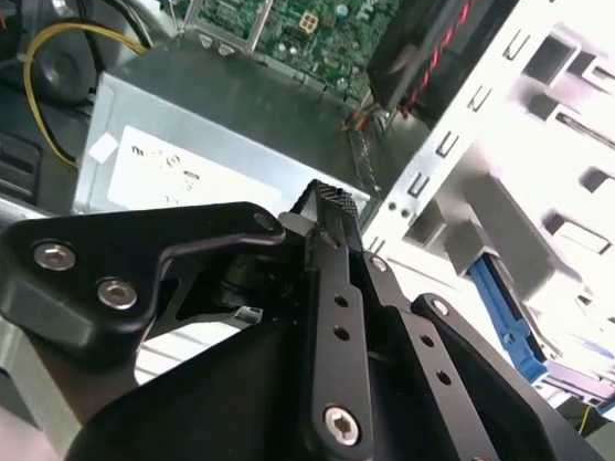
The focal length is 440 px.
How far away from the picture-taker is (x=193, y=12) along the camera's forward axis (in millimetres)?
288

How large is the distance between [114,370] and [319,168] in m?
0.16

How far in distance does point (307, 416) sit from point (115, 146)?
184 millimetres

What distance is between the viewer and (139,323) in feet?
0.22

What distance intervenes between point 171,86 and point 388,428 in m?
0.19

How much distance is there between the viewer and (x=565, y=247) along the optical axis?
407mm

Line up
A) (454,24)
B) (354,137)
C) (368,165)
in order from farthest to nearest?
(354,137) > (368,165) > (454,24)

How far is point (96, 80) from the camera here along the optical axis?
1.106ft

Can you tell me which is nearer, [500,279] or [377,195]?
[377,195]

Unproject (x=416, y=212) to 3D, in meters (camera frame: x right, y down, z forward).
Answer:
(0.051, -0.008, 0.207)

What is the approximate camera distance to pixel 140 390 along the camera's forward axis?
6.3cm

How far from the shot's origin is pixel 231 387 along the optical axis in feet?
0.23

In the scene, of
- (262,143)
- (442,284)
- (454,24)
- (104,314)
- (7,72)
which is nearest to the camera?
(104,314)

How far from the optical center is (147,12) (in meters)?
0.31

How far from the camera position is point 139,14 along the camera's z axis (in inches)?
12.20

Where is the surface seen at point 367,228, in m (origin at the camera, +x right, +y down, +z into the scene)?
(0.029, -0.001, 0.214)

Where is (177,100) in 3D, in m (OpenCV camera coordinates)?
(-0.060, -0.060, 0.202)

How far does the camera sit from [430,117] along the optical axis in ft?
0.64

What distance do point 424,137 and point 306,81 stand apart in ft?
0.54

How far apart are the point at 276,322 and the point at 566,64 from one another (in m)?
0.29

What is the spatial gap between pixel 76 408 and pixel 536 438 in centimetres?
8.3

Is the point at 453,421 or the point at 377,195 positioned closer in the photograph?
the point at 453,421
